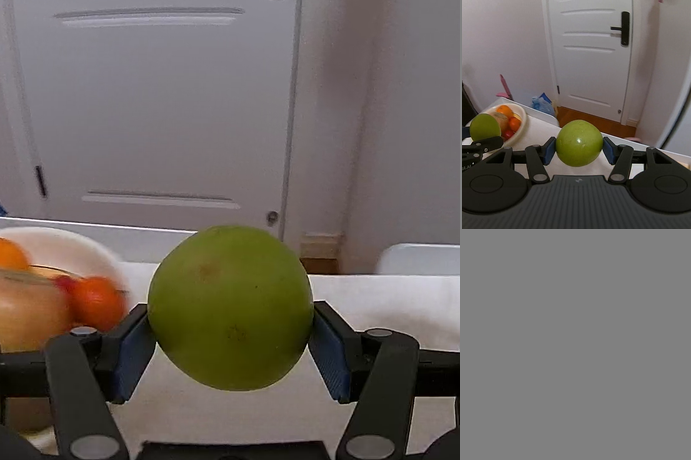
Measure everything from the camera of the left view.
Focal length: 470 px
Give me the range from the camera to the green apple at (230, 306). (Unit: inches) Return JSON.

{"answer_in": 4.7}

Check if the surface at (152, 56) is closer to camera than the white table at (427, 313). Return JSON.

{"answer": false}

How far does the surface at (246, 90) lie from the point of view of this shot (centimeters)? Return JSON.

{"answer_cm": 118.2}

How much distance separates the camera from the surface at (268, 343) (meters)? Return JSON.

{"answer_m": 0.122}

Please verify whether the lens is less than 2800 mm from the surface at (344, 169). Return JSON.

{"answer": true}

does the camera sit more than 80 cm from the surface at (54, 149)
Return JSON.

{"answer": true}

